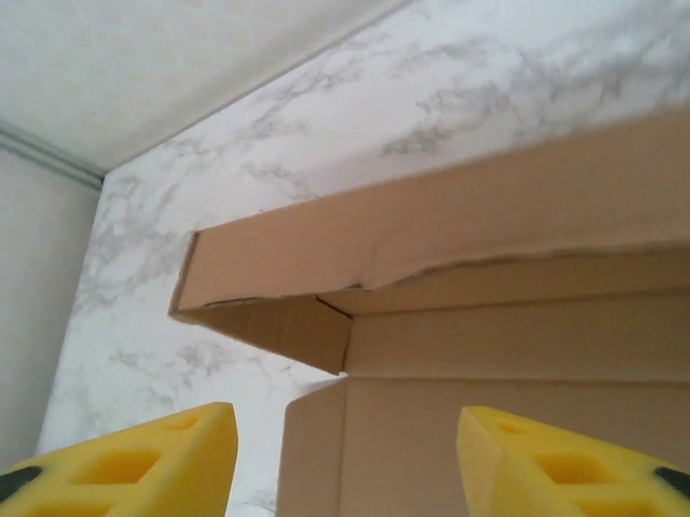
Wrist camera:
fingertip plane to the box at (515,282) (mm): 161
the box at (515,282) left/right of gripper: right
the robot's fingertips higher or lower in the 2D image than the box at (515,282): lower
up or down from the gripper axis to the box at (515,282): down
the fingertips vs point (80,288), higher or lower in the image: lower
